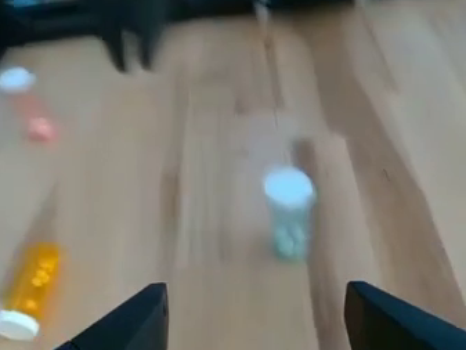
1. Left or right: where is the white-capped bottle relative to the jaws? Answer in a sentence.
Relative to the end effector, the white-capped bottle falls on the right.
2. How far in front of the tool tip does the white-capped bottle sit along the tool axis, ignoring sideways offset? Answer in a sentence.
The fingertips would draw level with the white-capped bottle after a forward move of 14.8 cm.
